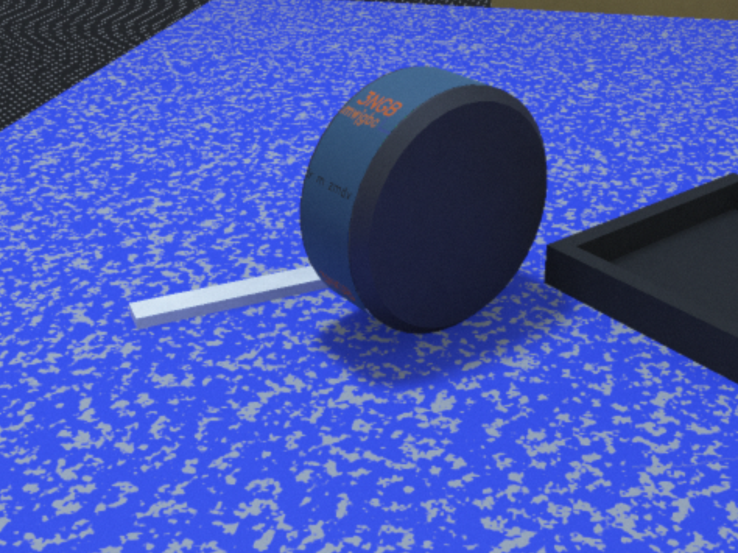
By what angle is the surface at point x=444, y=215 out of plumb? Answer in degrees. 0 deg
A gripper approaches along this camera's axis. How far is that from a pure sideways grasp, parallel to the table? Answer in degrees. 28 deg
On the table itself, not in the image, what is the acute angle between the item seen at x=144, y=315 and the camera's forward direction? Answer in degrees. 66 deg
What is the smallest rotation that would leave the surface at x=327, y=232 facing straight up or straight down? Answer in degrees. 88 deg
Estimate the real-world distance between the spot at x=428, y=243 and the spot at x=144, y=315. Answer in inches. 4.0 inches
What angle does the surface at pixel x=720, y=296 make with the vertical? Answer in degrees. 90 deg
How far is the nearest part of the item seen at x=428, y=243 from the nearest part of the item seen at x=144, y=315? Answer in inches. 0.5 inches
